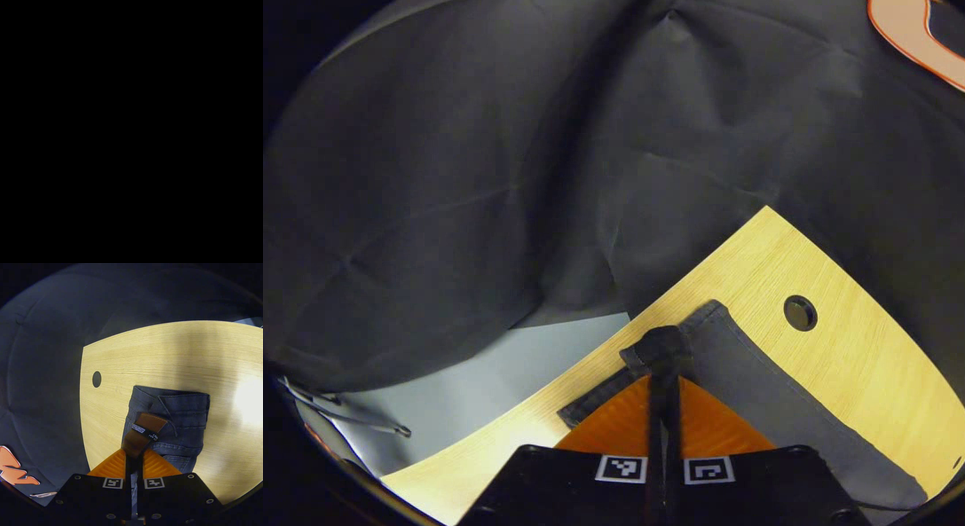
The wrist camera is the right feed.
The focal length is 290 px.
Is the black cloth wall at pixel (631, 111) less than 22 cm out from the lens? -> No.
Find the depth of the jeans at pixel (790, 397). -> About 23.8 cm.
the table at pixel (879, 360) vs the spot at (591, 341), which is further away -> The spot at (591, 341).
